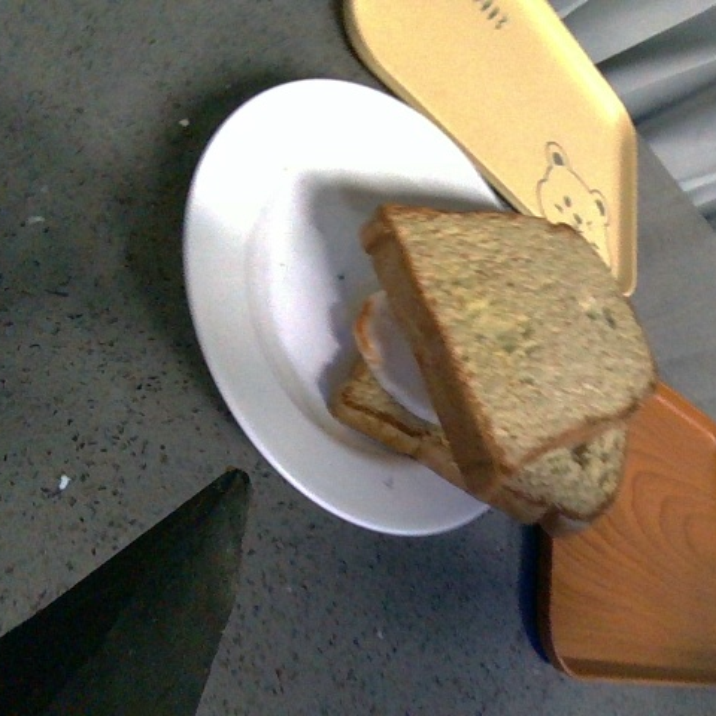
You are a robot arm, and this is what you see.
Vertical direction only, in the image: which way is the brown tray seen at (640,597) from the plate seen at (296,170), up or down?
down
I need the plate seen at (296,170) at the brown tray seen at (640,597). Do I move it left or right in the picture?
right
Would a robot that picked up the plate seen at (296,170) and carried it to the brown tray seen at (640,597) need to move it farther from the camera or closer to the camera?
farther
